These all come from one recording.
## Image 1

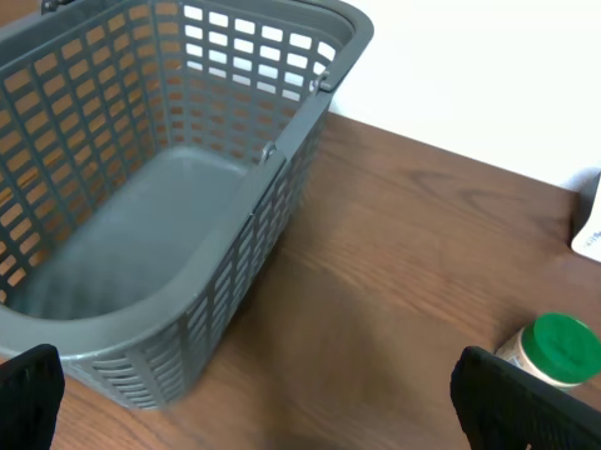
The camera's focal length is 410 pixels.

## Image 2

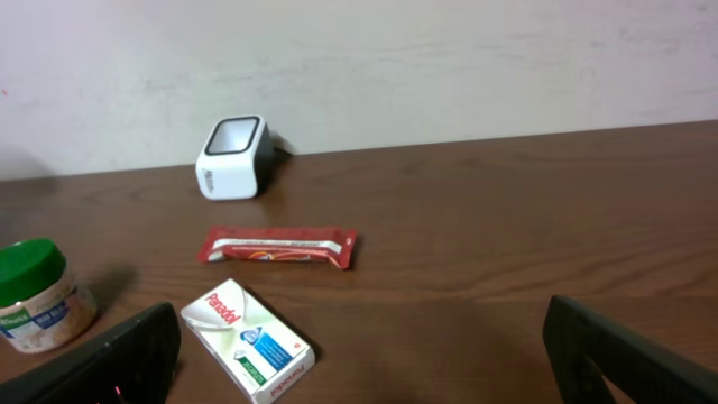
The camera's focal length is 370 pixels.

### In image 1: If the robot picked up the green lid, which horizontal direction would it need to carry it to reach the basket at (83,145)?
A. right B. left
B. left

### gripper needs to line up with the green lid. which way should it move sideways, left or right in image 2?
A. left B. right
A. left

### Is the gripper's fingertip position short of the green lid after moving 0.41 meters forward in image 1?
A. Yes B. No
B. No

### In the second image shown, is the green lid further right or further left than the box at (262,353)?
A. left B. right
A. left

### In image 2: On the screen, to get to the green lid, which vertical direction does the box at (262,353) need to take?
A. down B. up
B. up

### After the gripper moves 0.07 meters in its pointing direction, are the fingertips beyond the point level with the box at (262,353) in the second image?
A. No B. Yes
A. No

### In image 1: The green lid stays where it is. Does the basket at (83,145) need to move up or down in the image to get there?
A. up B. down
B. down

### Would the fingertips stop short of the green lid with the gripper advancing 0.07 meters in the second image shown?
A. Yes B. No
A. Yes

